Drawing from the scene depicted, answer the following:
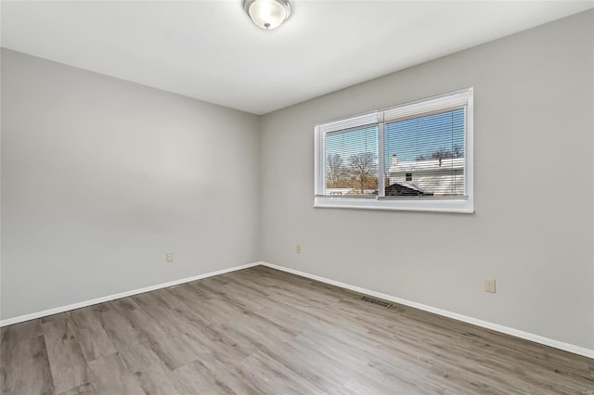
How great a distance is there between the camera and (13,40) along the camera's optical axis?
7.42ft

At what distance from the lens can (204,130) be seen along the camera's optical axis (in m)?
3.74

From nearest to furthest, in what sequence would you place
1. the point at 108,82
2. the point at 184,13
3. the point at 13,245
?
the point at 184,13, the point at 13,245, the point at 108,82

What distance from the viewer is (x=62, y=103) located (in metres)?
2.65

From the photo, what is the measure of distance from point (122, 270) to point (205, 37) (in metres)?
2.60

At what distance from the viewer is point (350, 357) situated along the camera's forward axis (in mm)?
1889

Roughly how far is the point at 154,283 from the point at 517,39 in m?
4.33

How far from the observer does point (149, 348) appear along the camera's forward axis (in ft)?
6.61

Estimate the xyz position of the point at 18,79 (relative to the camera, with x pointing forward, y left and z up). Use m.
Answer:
(2.43, 2.52, 1.07)

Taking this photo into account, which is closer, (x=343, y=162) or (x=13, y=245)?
(x=13, y=245)

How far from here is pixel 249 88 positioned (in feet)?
10.7

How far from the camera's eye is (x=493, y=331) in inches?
87.1

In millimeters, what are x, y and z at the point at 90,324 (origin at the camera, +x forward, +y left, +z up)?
(2375, 1822, -1126)

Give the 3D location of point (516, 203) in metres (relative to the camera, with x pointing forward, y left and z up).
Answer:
(2.15, -1.75, -0.05)

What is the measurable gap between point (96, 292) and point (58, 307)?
0.32 metres

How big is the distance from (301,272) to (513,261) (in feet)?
7.91

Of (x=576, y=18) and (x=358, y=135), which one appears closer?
(x=576, y=18)

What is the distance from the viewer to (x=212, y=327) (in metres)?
2.32

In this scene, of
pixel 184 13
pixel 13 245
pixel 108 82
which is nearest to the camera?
pixel 184 13

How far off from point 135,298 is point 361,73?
3.49 metres

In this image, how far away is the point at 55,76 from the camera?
2.61 meters

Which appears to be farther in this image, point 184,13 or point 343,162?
point 343,162

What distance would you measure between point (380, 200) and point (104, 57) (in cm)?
312
